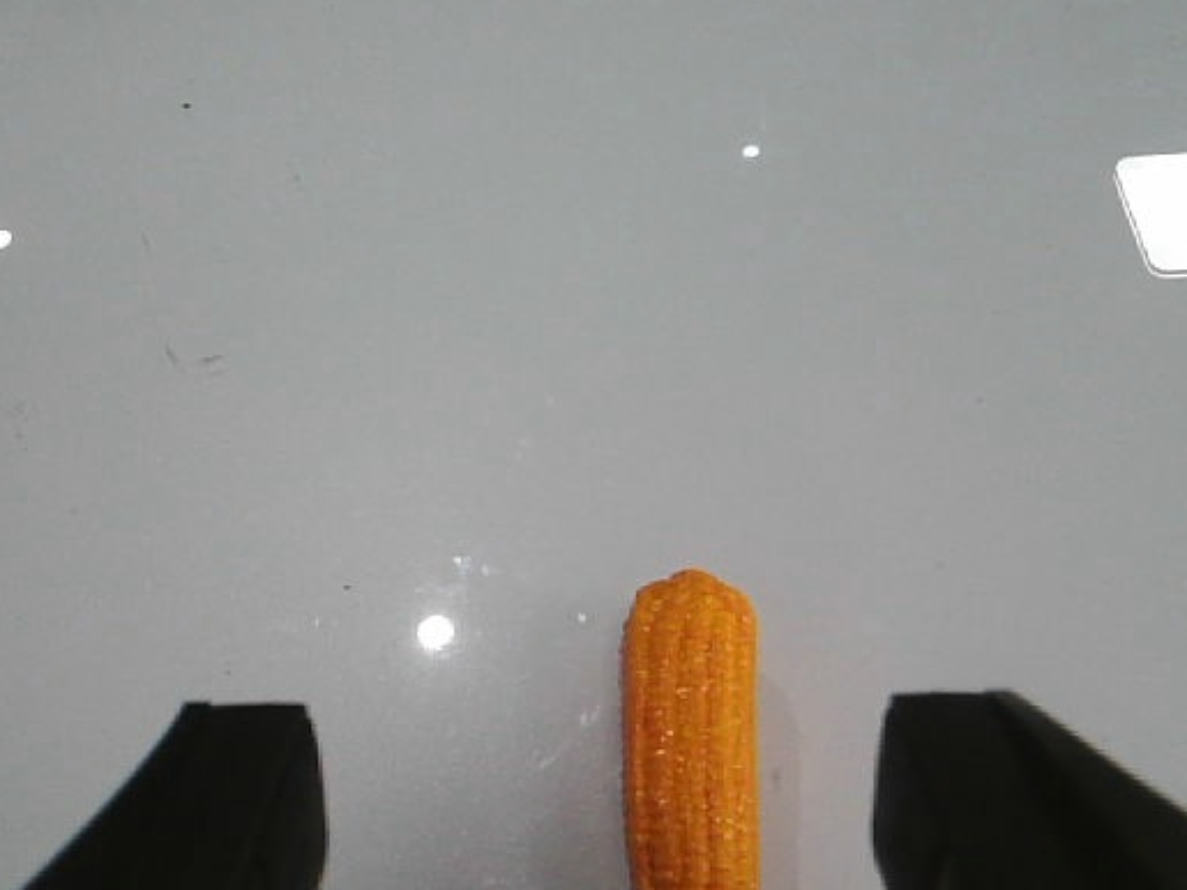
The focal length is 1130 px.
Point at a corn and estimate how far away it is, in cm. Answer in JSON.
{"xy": [690, 785], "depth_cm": 34.0}
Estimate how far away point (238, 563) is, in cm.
46.7
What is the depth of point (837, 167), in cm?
57.1
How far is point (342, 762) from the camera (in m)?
0.41
